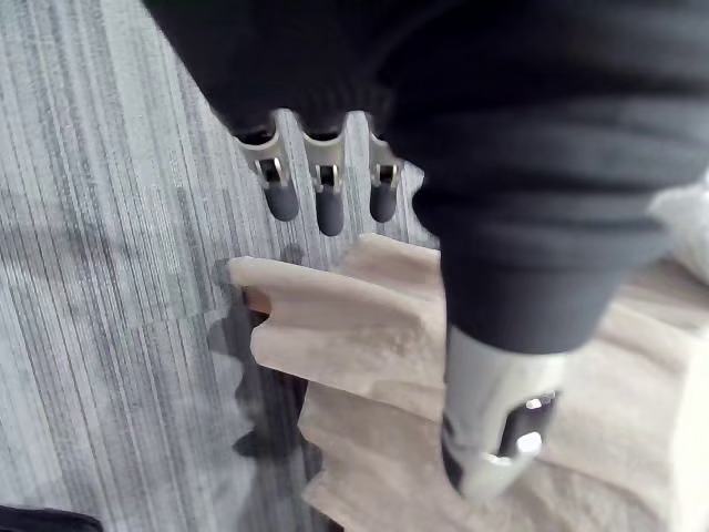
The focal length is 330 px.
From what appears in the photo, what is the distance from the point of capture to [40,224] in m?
0.42

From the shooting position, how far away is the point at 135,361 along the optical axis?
0.49 m

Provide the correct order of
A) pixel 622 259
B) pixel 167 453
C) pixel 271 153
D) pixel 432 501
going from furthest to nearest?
1. pixel 167 453
2. pixel 432 501
3. pixel 271 153
4. pixel 622 259

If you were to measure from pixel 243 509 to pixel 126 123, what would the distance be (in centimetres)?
65.3

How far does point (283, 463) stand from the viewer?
0.65m

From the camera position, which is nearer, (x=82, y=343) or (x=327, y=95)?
(x=327, y=95)

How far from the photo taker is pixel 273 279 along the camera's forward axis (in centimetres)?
43.2

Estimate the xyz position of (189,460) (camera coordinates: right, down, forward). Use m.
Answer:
(-0.280, 0.295, 0.541)

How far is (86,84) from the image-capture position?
445mm

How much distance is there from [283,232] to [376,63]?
593mm

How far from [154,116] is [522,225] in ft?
1.96

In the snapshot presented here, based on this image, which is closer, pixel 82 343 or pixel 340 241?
pixel 82 343

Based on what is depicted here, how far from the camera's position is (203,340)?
0.55 m

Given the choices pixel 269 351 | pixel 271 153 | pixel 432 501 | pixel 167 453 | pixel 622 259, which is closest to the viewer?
pixel 622 259

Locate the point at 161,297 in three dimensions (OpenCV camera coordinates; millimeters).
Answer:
(-306, 32, 508)

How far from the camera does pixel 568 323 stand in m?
0.06

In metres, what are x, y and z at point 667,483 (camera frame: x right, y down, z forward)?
(0.186, 0.127, 0.205)

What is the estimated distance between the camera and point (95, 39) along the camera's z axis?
1.473ft

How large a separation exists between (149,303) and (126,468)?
0.786ft

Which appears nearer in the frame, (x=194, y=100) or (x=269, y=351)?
(x=269, y=351)

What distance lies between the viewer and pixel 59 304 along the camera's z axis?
1.429 feet

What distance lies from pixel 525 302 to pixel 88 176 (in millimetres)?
573

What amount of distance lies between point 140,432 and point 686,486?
0.61 m
